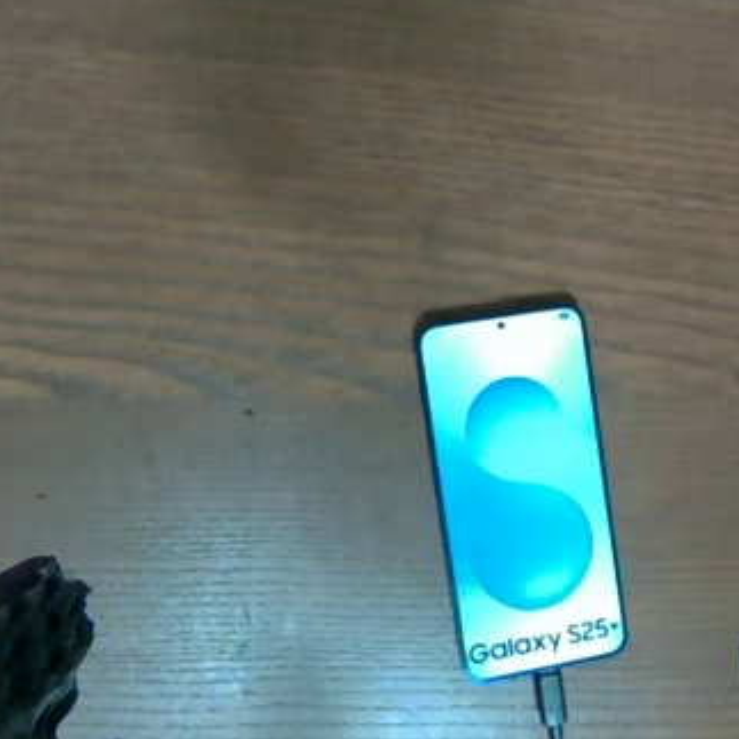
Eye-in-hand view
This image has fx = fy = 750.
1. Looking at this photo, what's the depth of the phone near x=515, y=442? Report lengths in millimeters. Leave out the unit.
319
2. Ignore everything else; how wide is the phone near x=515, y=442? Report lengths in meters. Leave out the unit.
0.074
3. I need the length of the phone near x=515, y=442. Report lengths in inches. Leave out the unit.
6.3
